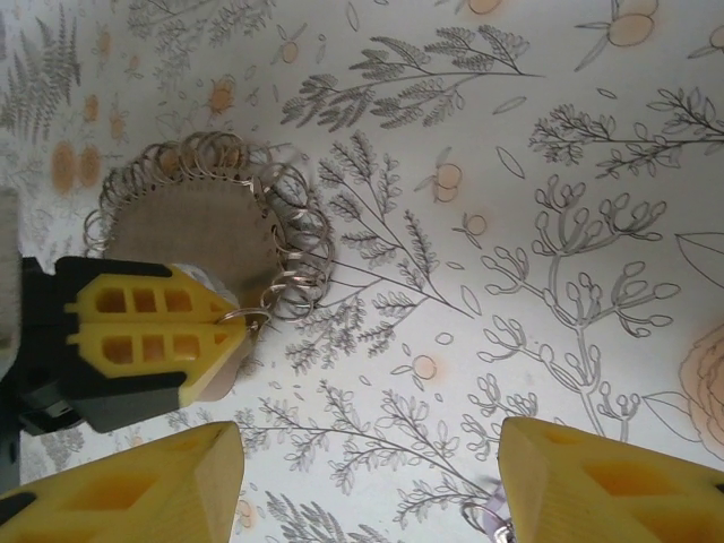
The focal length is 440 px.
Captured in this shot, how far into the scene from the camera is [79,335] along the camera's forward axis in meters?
0.141

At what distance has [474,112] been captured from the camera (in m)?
0.150

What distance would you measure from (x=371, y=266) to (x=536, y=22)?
0.326ft

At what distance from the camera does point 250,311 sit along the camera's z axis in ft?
0.597

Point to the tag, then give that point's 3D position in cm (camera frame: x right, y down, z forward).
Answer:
[489, 520], at (4.2, 8.5, 14.9)

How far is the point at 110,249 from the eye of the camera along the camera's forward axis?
0.927 feet

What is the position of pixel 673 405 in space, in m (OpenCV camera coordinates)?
(0.085, 0.037, 0.120)

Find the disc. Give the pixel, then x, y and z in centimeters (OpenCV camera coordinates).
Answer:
[181, 232], at (-10.0, -2.1, 24.1)

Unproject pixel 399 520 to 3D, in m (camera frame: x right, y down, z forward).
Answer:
(0.013, 0.097, 0.170)

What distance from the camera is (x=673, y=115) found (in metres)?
0.119

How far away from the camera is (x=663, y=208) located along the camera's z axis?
12.0cm

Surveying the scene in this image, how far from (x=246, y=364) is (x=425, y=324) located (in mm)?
101

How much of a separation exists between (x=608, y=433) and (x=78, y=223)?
342mm

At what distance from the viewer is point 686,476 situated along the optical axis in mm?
65

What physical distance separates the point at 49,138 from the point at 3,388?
0.285m

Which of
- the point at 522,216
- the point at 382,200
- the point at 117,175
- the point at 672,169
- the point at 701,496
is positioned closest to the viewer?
the point at 701,496

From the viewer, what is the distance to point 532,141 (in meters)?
0.139

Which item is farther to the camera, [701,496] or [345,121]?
[345,121]

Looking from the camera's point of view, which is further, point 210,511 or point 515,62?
point 515,62
